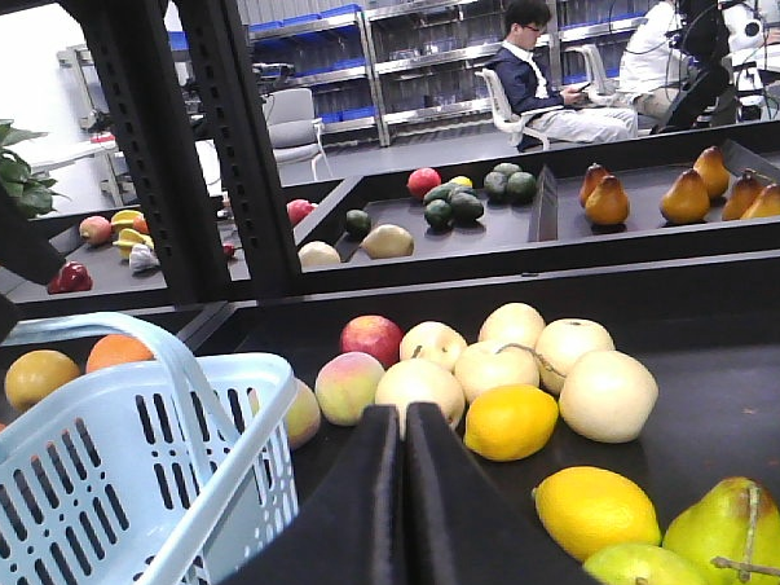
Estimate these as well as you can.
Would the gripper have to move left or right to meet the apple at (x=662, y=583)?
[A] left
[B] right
B
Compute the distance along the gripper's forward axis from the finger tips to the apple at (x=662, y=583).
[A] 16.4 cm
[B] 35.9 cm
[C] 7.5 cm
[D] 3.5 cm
A
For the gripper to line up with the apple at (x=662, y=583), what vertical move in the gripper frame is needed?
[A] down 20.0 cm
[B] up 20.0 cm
A
